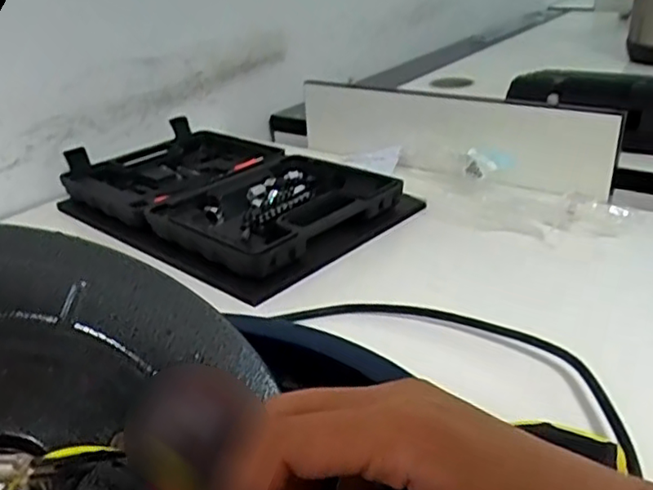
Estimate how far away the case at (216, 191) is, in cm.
68.3
